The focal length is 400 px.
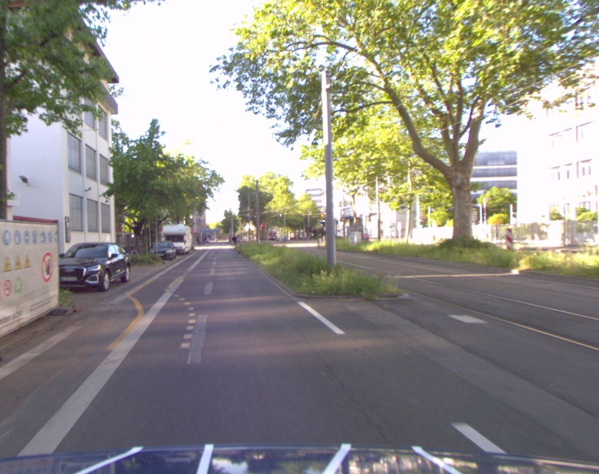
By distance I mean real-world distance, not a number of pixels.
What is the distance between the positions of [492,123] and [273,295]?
1452 cm

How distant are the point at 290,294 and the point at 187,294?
10.0ft

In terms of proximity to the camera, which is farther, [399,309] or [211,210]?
[211,210]

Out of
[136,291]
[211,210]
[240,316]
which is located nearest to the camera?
[240,316]

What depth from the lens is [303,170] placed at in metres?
45.3

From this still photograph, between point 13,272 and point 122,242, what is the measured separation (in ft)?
102

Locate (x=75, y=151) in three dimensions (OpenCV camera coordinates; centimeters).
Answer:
(-1411, -542, 2313)

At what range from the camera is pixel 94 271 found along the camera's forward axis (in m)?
11.0

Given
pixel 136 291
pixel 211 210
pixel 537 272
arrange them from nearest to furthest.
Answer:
pixel 136 291 → pixel 537 272 → pixel 211 210

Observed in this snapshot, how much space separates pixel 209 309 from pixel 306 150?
1537 inches

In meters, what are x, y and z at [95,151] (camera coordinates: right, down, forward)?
(-14.83, -6.27, 26.87)

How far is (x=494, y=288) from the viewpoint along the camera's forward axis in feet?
42.5

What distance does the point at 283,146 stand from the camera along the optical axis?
75.8 feet

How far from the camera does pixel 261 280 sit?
1468cm

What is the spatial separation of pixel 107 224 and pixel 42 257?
81.3ft

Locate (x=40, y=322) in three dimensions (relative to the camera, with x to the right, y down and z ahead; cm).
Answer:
(-496, 165, 685)

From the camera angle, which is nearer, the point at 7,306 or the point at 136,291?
the point at 7,306

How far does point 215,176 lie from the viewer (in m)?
46.2

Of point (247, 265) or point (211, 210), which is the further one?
point (211, 210)

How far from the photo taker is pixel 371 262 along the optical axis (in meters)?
23.8

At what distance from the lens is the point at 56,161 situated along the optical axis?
66.8 ft

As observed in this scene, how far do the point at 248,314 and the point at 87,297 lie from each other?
5757 mm

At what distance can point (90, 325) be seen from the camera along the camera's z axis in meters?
7.50
